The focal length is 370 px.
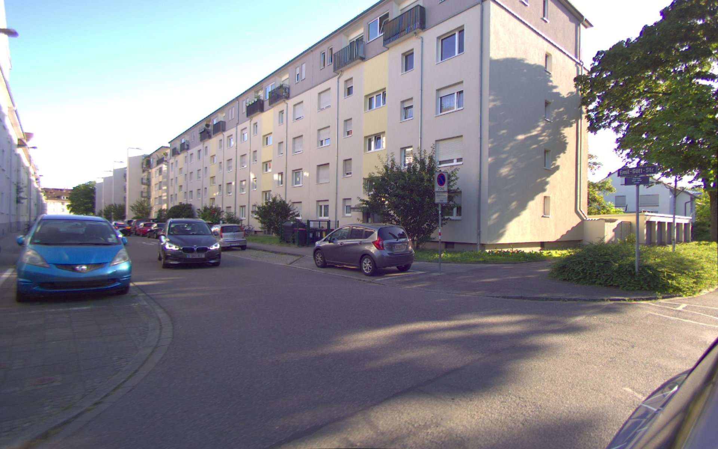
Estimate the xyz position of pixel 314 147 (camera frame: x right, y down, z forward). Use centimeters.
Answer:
(-317, -556, 2972)

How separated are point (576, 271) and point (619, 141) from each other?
57.1ft

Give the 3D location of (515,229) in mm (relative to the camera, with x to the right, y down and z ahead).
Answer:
(8406, 456, 19355)

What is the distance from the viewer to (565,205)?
2329 centimetres

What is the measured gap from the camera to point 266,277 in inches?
406

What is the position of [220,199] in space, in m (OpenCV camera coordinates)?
(-16.59, -2.45, 46.12)

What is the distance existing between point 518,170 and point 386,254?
40.2ft

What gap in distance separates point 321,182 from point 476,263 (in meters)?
17.4

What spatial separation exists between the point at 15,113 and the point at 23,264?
120 ft

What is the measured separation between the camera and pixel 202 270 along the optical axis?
11.4 meters

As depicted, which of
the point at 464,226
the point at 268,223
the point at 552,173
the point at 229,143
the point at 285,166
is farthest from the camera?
the point at 229,143

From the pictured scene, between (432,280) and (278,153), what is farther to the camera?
(278,153)

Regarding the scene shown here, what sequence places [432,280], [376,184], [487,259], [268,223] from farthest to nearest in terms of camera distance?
[268,223] → [376,184] → [487,259] → [432,280]

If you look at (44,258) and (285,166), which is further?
(285,166)

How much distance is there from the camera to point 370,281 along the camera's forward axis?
10.1m

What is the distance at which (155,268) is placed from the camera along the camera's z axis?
38.8 ft

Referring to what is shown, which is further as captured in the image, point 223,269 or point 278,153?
point 278,153

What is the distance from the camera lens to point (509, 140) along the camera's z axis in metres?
18.9

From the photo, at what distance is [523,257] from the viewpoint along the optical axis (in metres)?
14.9

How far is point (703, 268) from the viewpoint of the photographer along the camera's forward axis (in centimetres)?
988

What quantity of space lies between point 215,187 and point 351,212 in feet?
92.3

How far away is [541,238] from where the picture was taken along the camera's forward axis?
21.2 meters

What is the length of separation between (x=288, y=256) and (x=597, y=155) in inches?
1444
